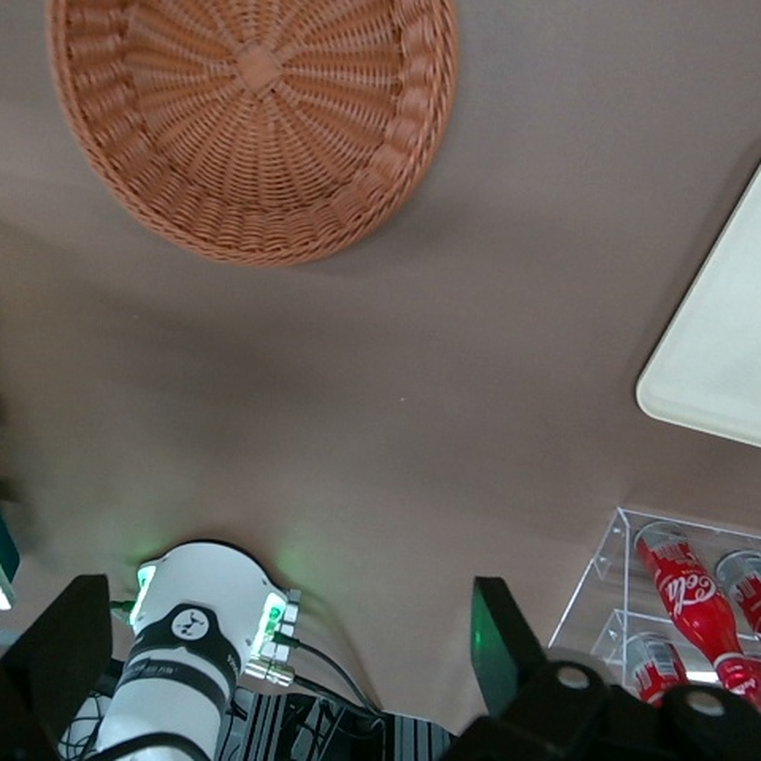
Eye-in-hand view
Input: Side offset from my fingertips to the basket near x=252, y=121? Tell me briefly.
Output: 58 mm to the left, roughly.
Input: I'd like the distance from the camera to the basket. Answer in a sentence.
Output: It's roughly 494 mm from the lens.
